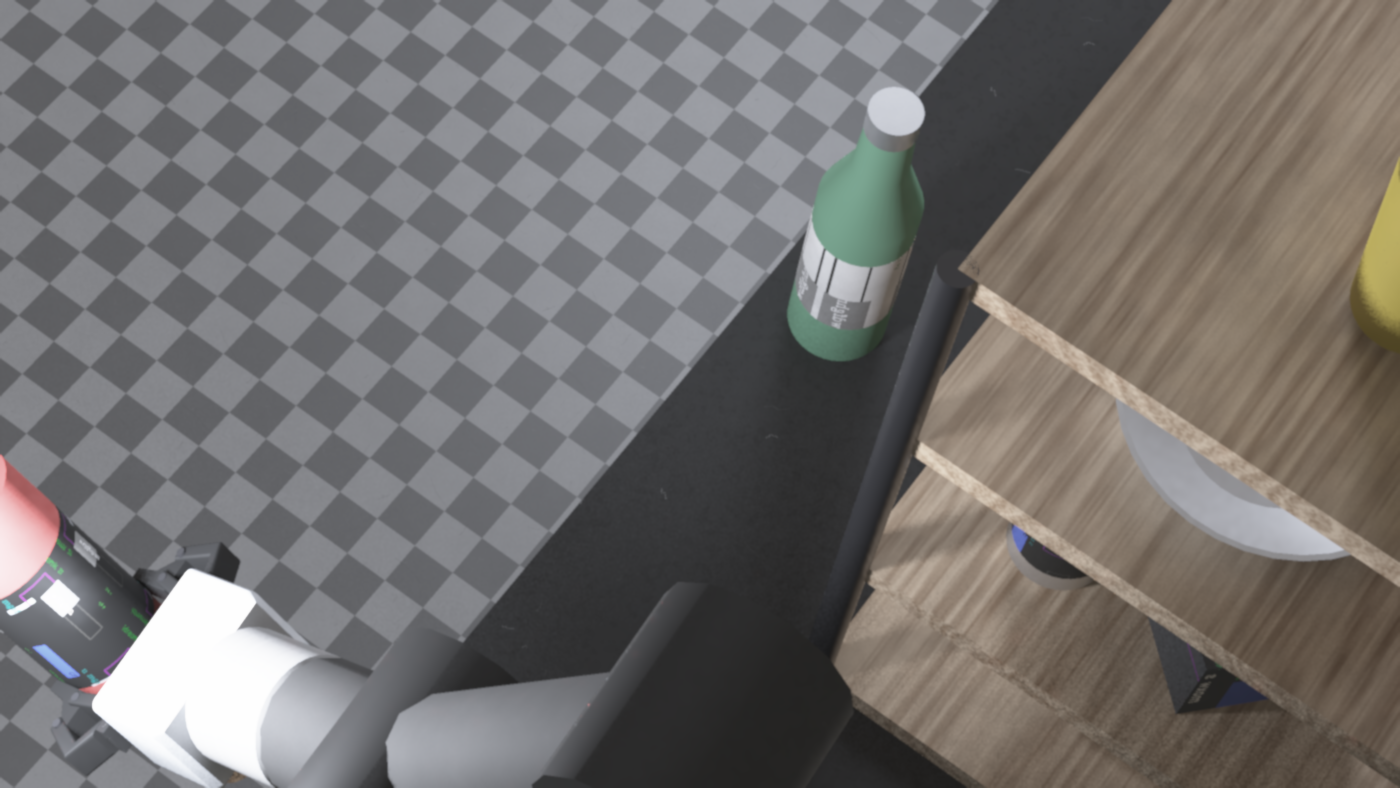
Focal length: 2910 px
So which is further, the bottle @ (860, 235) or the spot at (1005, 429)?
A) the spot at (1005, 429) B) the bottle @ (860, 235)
B)
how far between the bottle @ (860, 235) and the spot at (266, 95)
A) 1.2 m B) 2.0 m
A)
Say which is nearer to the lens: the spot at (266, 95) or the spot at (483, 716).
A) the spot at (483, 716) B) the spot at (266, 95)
A)
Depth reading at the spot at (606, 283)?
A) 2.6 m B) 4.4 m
A)
